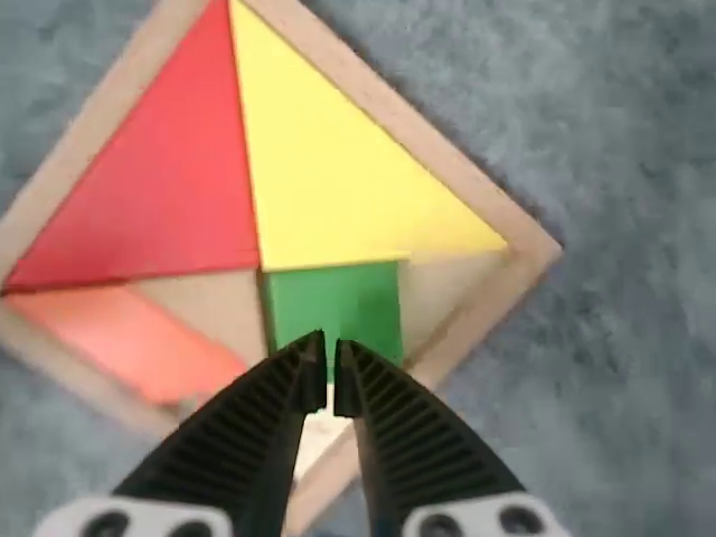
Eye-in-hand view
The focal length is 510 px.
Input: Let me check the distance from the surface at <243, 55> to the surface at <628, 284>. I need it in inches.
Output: roughly 5.0in
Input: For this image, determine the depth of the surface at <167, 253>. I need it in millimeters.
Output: Close to 134mm.
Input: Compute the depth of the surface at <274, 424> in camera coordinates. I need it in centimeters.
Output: Close to 9.6cm.
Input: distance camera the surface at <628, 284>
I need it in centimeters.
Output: 15.4cm or so.
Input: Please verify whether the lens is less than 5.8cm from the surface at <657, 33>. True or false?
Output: False.
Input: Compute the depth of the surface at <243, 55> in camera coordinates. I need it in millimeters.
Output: Roughly 126mm.
